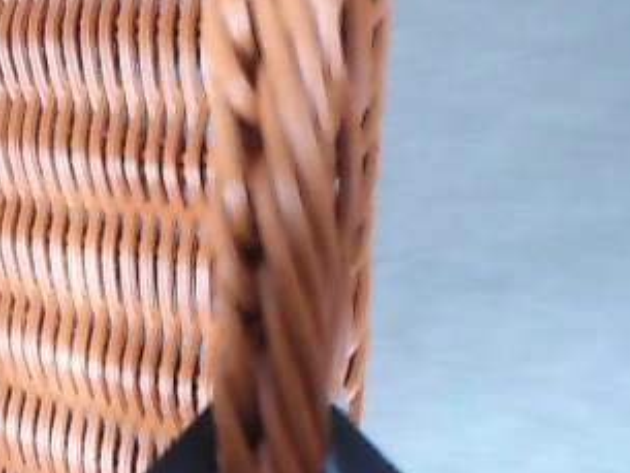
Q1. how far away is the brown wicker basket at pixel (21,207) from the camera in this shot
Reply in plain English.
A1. Close to 0.216 meters.

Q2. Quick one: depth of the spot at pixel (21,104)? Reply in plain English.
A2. The spot at pixel (21,104) sits about 0.215 meters away.

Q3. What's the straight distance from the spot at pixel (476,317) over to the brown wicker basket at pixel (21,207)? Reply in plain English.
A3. About 0.163 meters, straight-line.

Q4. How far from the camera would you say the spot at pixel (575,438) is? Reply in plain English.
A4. Approximately 0.314 meters.

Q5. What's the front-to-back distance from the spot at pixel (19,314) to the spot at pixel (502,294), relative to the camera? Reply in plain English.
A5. My estimate is 0.096 meters.

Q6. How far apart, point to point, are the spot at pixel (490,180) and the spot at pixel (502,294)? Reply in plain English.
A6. It comes to 0.038 meters.

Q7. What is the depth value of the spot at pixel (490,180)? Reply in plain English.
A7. 0.313 meters from the camera.

